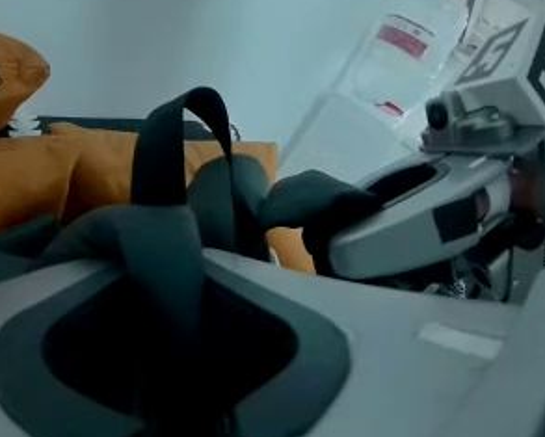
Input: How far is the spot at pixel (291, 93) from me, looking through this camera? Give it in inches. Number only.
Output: 32.1
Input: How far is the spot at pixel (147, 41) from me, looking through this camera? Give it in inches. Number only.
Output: 13.5
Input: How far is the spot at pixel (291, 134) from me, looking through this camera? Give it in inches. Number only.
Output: 41.4
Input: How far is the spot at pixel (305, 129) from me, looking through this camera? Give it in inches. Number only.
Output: 42.3
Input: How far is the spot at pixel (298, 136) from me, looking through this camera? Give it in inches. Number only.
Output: 43.0
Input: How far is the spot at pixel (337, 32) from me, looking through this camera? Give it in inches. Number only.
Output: 30.0
